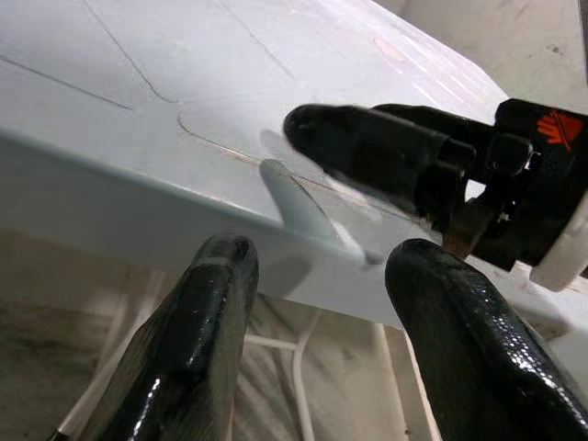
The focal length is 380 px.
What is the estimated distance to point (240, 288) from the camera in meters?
0.079

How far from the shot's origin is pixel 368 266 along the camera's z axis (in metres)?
0.151

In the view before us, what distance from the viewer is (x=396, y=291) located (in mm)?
103

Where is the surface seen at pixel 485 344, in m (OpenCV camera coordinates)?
(0.031, 0.020, 0.061)

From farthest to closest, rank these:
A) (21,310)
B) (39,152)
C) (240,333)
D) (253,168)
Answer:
(21,310) → (253,168) → (39,152) → (240,333)

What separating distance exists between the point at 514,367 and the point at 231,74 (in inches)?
7.56

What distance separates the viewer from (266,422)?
834mm

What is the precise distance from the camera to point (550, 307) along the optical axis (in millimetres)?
198

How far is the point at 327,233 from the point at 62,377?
0.878 m

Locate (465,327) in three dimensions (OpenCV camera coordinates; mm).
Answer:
(29, 18, 65)

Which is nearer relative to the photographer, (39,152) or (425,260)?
(425,260)

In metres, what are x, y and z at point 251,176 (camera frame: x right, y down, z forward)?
(-0.019, -0.018, 0.147)

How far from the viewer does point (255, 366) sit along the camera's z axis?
0.895m

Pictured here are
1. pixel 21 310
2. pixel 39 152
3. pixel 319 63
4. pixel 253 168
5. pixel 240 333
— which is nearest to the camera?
pixel 240 333

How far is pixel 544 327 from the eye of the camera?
197mm

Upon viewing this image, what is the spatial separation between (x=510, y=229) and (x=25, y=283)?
1004 mm

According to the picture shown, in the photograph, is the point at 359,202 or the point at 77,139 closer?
the point at 77,139

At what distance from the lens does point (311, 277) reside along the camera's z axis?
153mm

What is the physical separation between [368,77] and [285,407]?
779mm

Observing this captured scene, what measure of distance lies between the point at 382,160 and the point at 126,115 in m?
0.096

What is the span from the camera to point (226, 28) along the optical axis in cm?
25.2

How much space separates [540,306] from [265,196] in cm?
15.8

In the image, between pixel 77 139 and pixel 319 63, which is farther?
pixel 319 63
